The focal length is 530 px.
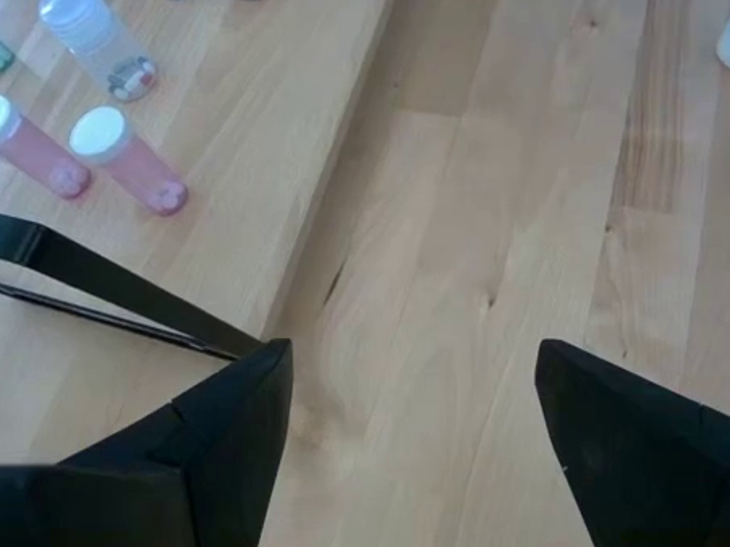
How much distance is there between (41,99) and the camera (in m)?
0.41

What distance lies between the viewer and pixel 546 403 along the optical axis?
100 mm

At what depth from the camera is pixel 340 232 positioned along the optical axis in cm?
31.4

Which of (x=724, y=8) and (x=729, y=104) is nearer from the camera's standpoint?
(x=729, y=104)

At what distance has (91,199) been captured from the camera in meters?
0.30

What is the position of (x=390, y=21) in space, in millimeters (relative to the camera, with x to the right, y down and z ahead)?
(18, -177, 369)

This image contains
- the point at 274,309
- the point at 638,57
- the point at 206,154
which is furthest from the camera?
the point at 638,57

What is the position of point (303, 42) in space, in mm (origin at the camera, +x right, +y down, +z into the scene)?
(-37, -139, 316)

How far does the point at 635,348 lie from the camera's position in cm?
25.9

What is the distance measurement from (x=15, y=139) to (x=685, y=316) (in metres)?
0.35

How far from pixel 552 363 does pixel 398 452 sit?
0.590 ft

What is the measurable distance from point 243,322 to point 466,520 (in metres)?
0.14

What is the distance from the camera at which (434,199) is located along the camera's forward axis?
0.31m

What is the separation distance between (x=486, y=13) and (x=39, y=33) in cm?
36.6

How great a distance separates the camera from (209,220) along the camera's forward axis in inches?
11.07

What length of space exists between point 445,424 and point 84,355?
21.9 centimetres

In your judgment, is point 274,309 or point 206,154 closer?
point 274,309

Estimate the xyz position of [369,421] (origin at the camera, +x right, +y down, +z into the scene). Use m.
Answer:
(0.003, 0.076, 0.269)

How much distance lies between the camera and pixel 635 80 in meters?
0.32

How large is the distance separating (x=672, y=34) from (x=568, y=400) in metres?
0.33

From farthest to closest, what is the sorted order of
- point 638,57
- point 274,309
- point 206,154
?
point 638,57 → point 206,154 → point 274,309

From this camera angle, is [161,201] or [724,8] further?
[724,8]

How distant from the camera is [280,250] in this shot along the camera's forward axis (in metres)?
0.27
